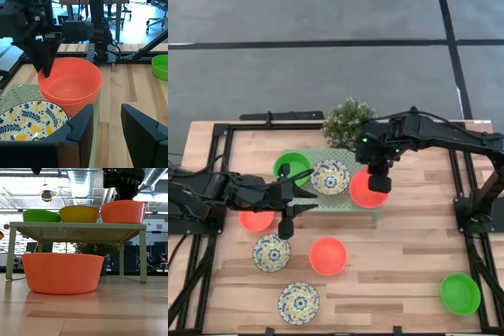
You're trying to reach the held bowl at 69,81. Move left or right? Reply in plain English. From the hand's current position, the held bowl at 69,81 is to the left.
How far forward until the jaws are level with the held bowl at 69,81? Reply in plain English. Projected onto the approach axis, the distance from the fingertips to the held bowl at 69,81 comes to 20.9 centimeters.
